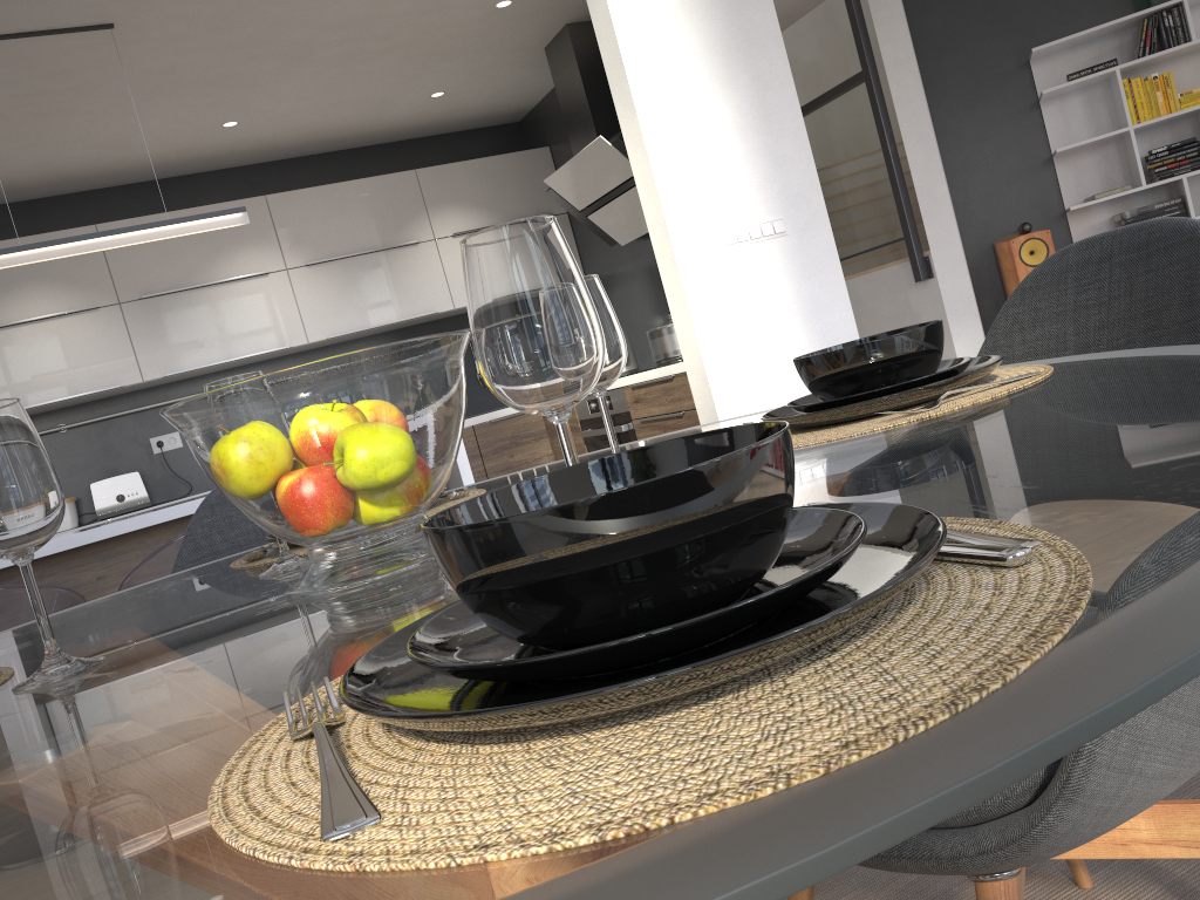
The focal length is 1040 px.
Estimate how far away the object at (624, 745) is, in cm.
44.6
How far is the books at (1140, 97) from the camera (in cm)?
607.8
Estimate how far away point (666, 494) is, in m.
0.407
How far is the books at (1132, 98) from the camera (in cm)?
608.5
